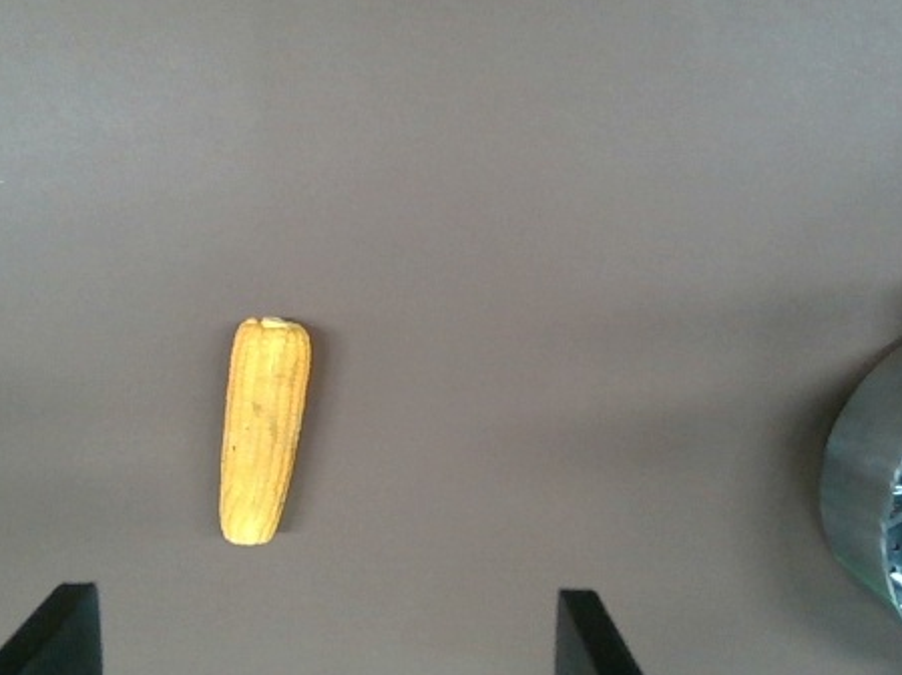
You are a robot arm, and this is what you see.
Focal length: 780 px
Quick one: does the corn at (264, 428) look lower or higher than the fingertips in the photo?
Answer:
In the photo, the corn at (264, 428) appears higher than the fingertips.
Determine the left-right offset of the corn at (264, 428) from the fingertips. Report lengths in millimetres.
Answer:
Estimate: 65 mm to the left.
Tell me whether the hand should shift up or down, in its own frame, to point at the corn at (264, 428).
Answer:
Go down.
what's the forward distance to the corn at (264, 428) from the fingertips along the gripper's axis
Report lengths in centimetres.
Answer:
Still 33.3 cm.
